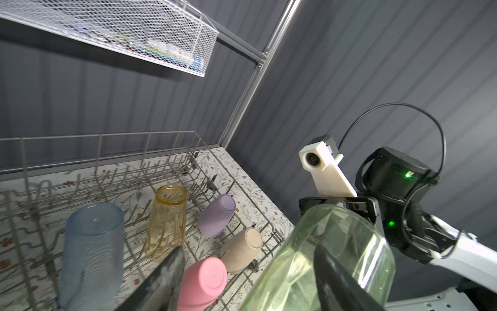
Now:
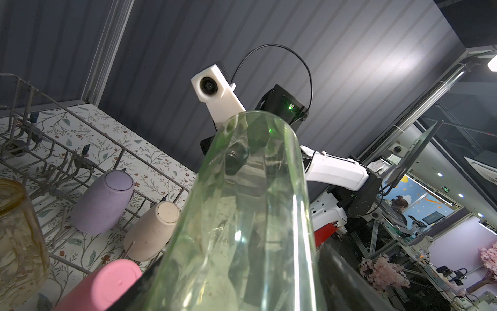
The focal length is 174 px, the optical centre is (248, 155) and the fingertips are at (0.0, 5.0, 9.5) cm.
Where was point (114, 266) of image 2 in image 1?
[212, 260]
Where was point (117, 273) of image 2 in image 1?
[213, 267]
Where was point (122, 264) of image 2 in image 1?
[217, 262]
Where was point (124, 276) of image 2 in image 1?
[217, 272]
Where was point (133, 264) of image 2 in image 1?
[223, 266]
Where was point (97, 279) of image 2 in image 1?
[203, 264]
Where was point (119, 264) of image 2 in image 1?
[216, 261]
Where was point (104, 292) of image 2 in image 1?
[205, 276]
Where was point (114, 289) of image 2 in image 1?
[211, 278]
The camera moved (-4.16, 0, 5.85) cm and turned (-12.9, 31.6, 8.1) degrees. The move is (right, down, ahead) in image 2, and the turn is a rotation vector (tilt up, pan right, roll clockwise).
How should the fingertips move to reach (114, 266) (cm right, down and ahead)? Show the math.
Same point in image 1: (212, 260)
Lens distortion: small
Corrected for the turn = (212, 260) rotated by (12.9, -31.6, -8.1) degrees = (116, 244)
Disparity in y = 244 - 266 = -22 px
Pixels from centre = 244 - 155 = 89 px
Depth = (focal length * move down - pixels from centre * move ahead) / disparity = (174 * 0 - 89 * 5.85) / (-22) = (0 - 520.65) / (-22) = -520.65 / (-22) = 23.7 cm
Right of the camera: about -18.3 cm
Down from the camera: about 14.2 cm
Offset = (right, down, depth) - fingertips = (-18.3, 14.2, 23.7) - (0.0, 5.0, 9.5) = (-18.3, 9.2, 14.2) cm
Is that point where the fingertips would close? no
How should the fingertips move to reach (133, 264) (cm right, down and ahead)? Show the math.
Same point in image 1: (223, 266)
Lens distortion: small
Corrected for the turn = (223, 266) rotated by (12.9, -31.6, -8.1) degrees = (132, 244)
Disparity in y = 244 - 264 = -20 px
Pixels from centre = 244 - 155 = 89 px
Depth = (focal length * move down - pixels from centre * move ahead) / disparity = (174 * 0 - 89 * 5.85) / (-20) = (0 - 520.65) / (-20) = -520.65 / (-20) = 26.0 cm
Right of the camera: about -17.2 cm
Down from the camera: about 15.3 cm
Offset = (right, down, depth) - fingertips = (-17.2, 15.3, 26.0) - (0.0, 5.0, 9.5) = (-17.2, 10.3, 16.5) cm
Is that point where the fingertips would close? no
